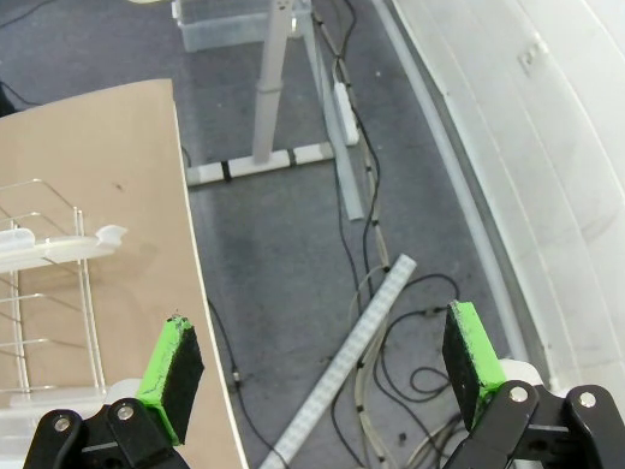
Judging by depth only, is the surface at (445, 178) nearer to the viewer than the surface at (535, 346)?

no

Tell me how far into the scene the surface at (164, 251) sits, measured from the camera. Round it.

0.4 m

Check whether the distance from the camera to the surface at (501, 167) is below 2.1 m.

yes

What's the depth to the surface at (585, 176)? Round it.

1.0 m

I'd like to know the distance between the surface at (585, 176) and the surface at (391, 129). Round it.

0.8 m

